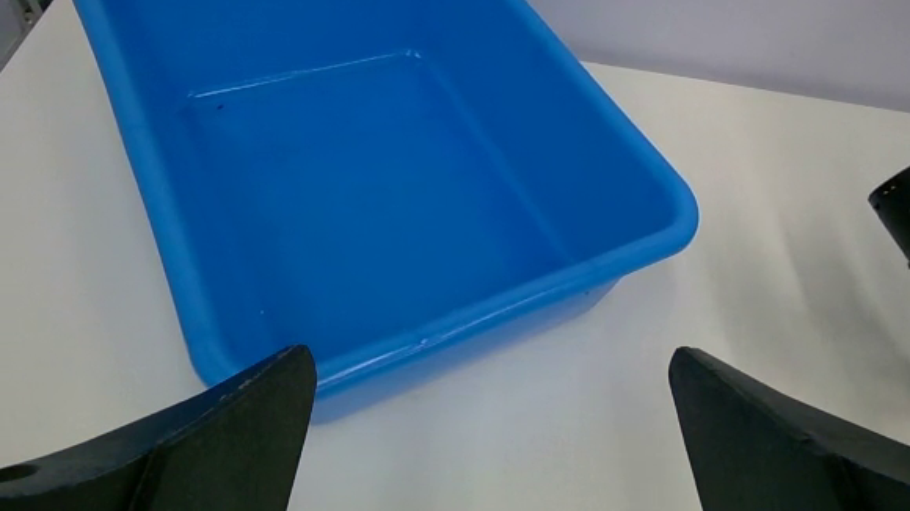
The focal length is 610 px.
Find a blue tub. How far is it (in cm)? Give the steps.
Position in the image: (647, 165)
Endpoints: (141, 192), (568, 52)
Apparent size = √((568 − 141)² + (192 − 52)²) = 449 px
True size ≈ 30.0 cm
Depth = focal length × true size ÷ apparent size = 610 × 30.0 ÷ 449 = 40.8 cm
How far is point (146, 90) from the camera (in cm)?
40.5
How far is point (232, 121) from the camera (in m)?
0.526
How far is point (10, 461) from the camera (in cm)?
35.9
